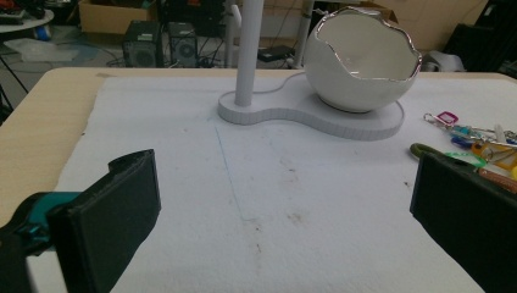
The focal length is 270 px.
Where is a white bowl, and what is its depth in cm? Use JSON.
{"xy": [361, 57], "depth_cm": 36.8}
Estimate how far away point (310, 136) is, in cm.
30.5
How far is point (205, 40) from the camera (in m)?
2.49
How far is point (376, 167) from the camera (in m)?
0.27
